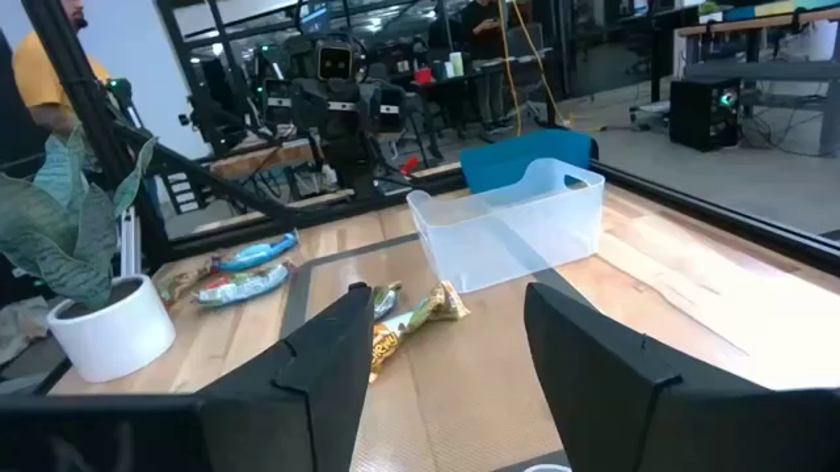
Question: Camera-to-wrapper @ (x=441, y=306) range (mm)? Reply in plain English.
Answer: The distance from the camera to the wrapper @ (x=441, y=306) is 403 mm.

